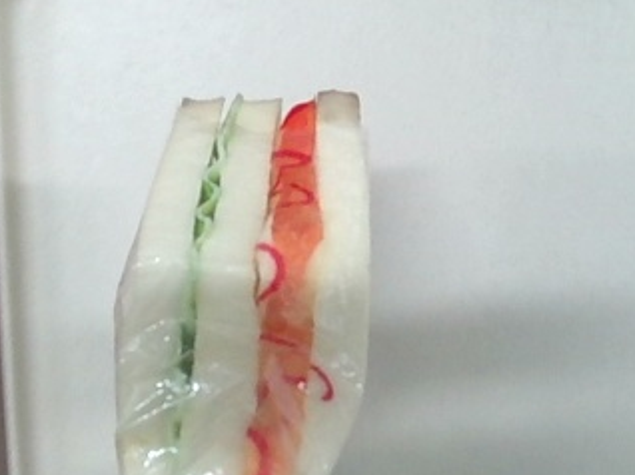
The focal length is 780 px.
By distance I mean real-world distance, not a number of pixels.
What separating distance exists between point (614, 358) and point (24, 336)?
23.2cm

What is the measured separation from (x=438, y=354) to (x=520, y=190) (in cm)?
7.1

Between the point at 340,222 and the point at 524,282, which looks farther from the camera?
the point at 524,282

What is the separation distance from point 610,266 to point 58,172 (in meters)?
0.216

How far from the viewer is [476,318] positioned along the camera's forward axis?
1.003 ft

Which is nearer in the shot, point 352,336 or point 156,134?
point 352,336

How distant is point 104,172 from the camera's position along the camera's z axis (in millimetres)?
287

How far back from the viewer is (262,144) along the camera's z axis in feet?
0.526

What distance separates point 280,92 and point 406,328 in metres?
0.102

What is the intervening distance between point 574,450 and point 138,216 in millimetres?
197

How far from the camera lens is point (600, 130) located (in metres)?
0.306

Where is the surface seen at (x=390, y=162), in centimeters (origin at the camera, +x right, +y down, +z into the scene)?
(2.7, -2.8, 29.8)

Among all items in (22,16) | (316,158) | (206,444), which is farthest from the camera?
(22,16)

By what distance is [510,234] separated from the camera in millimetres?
305

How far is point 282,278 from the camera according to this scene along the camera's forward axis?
136 millimetres

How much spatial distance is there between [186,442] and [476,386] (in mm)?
203

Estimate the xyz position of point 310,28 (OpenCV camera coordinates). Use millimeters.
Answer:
(-3, -77, 291)

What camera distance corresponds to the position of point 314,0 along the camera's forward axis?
0.291 metres

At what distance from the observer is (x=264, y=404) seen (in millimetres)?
130

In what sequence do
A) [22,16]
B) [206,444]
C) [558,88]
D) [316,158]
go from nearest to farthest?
[206,444] < [316,158] < [22,16] < [558,88]

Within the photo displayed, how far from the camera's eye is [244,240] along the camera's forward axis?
139 millimetres

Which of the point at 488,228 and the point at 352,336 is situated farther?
the point at 488,228

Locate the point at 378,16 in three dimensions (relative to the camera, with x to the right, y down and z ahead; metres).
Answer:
(0.022, -0.082, 0.294)
